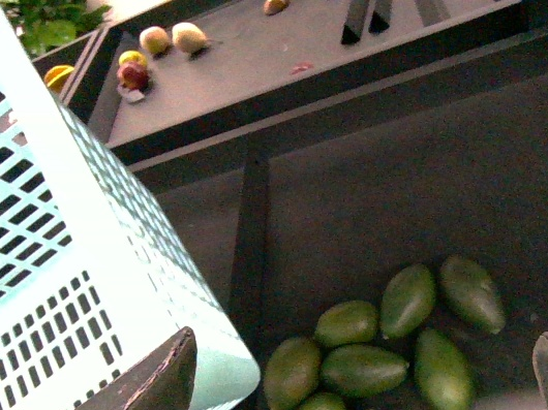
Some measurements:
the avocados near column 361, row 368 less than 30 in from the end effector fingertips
Yes
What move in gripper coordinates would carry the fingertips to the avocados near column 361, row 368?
Right 1.0 in, down 10.4 in, forward 9.9 in
